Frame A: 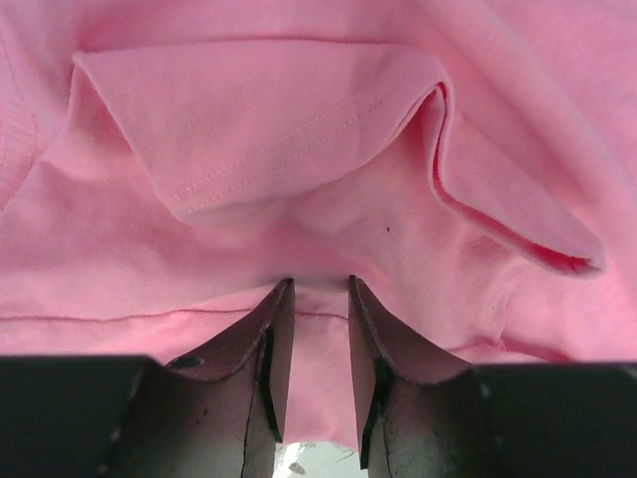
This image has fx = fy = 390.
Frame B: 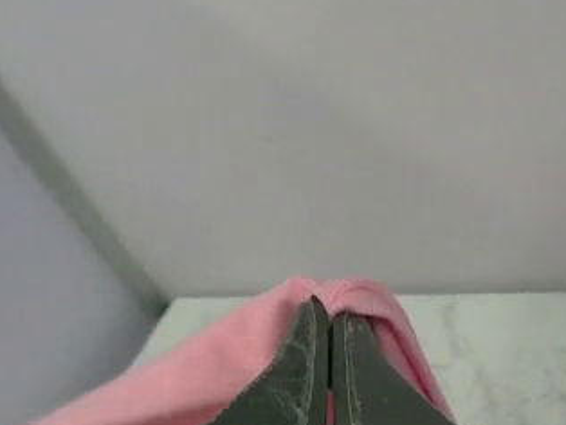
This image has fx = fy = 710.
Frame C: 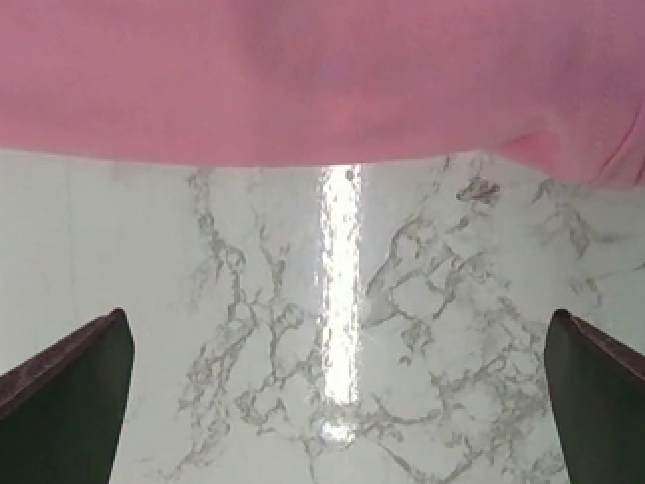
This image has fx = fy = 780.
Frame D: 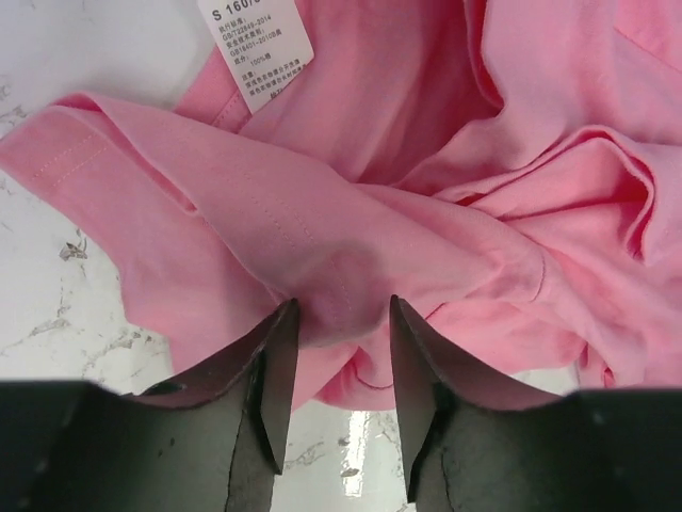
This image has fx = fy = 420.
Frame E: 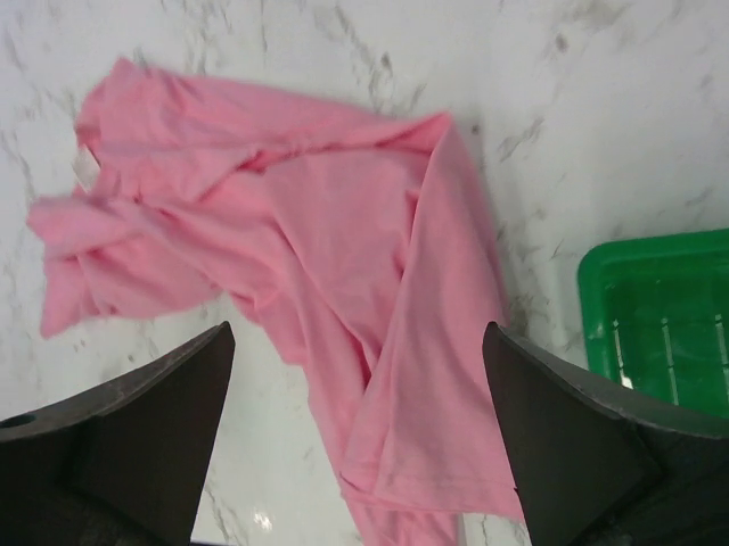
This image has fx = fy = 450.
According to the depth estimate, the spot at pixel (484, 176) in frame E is 12.2 inches from the camera.
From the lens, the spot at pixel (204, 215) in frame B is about 38.8 inches away.
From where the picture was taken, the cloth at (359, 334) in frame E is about 13.0 inches away.
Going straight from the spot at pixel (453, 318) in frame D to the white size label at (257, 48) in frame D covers 5.6 inches.
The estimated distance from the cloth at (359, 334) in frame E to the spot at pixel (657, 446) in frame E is 10.8 inches.
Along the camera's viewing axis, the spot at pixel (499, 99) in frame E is 12.1 inches out.
